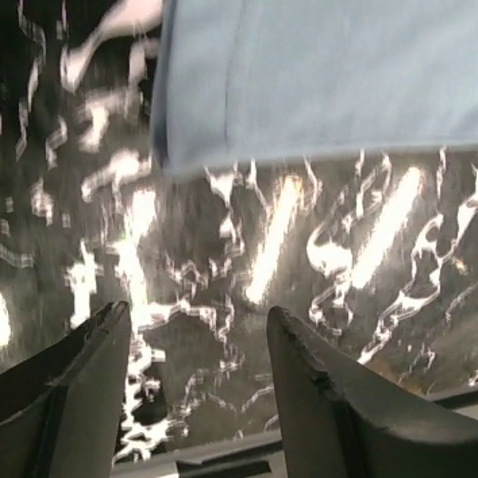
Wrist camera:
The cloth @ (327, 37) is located 8.4 cm from the end effector's fingertips.
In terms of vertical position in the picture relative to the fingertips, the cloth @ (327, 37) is further up.
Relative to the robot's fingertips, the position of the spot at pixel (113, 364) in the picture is lower.
